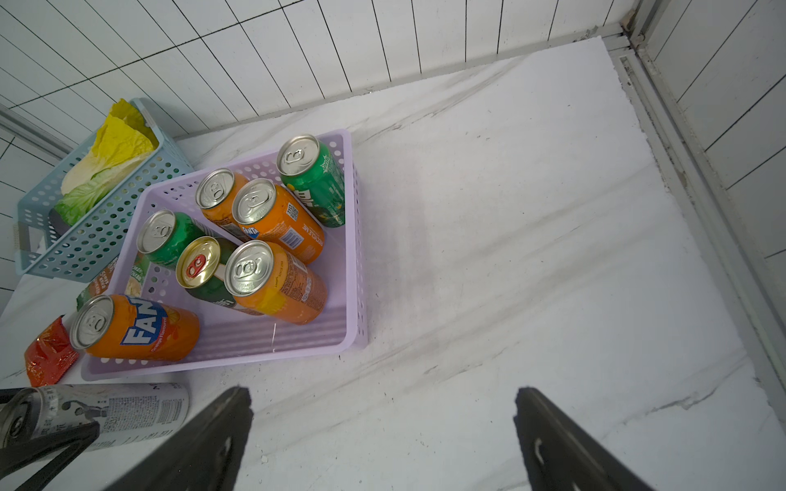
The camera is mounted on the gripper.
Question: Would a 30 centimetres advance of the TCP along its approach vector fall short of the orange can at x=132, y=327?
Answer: no

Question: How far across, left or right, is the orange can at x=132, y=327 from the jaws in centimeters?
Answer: Estimate: 27.7 centimetres to the left.

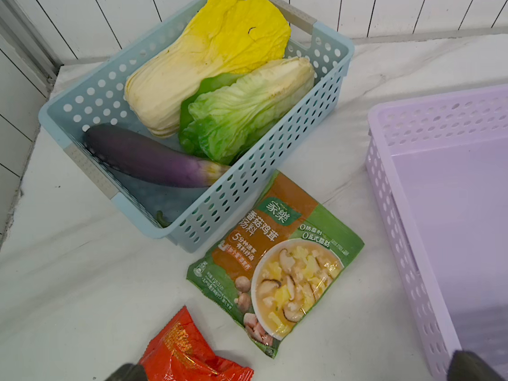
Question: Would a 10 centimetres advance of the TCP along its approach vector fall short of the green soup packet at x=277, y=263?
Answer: yes

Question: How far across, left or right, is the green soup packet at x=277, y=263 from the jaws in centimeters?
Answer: Estimate: 0.3 centimetres to the left.

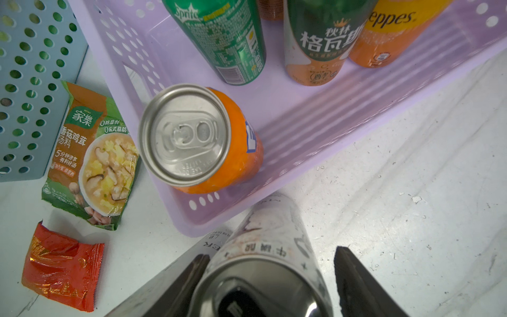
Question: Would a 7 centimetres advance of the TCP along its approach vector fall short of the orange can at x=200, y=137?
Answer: no

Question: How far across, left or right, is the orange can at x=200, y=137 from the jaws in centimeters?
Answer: Estimate: 3.5 centimetres to the left.

